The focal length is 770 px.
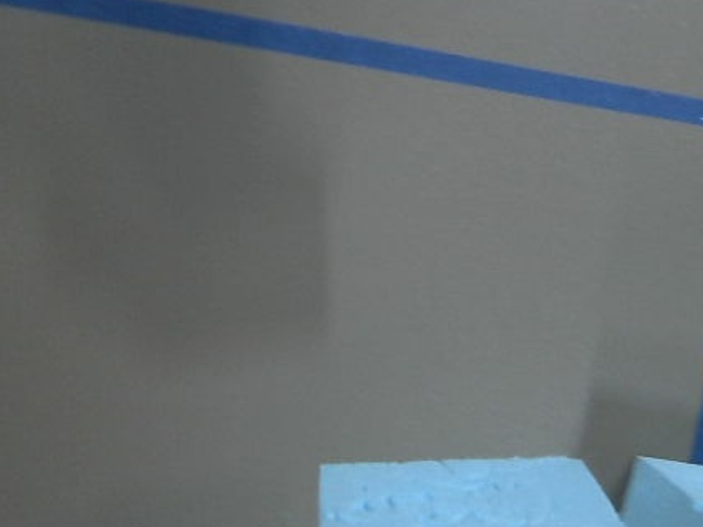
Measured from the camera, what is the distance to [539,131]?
0.274 meters

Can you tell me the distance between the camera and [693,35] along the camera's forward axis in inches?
10.82

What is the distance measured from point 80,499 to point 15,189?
10.6cm

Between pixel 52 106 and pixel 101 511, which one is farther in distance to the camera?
pixel 101 511

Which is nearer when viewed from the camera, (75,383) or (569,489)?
(569,489)

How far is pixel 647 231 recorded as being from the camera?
285mm

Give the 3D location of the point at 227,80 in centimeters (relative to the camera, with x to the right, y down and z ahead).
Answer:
(-4.1, -6.1, 25.7)

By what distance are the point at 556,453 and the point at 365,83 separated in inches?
6.21

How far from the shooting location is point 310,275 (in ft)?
0.895

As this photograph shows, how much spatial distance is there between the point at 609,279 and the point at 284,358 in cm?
12.5

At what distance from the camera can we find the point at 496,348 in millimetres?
285

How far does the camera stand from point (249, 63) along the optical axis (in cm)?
25.7

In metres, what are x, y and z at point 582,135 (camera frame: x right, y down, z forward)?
(0.085, -0.047, 0.276)

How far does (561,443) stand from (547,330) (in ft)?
0.149

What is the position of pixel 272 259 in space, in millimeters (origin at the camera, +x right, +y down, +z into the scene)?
(-27, -2, 270)

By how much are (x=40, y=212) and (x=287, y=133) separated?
3.27 inches

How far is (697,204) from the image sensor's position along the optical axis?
0.285m

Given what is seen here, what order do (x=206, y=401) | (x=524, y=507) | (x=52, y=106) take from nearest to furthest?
(x=524, y=507) < (x=52, y=106) < (x=206, y=401)

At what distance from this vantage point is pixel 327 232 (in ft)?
0.890

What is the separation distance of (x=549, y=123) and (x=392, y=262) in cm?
7.7

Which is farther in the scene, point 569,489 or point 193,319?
point 193,319

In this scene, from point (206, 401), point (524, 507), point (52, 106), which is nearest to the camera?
point (524, 507)

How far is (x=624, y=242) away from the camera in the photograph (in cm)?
28.5
